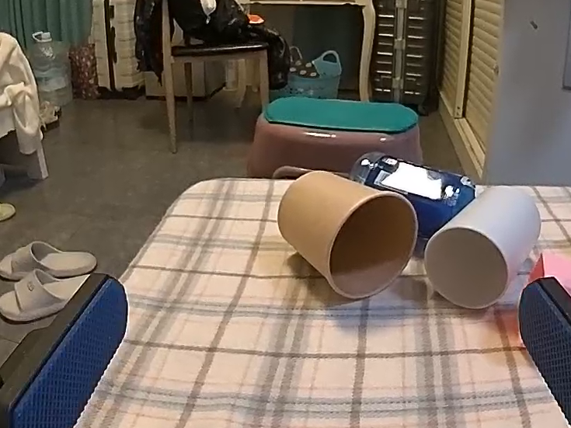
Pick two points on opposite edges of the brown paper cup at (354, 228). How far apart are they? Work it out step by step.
Actual size ~ 11.5 cm
Endpoints: (303, 176), (399, 274)
Size in the image = sqrt((399 - 303)**2 + (274 - 176)**2) = 137 px
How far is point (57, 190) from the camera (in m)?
1.617
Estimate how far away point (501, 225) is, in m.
0.339
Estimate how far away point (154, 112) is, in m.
2.539
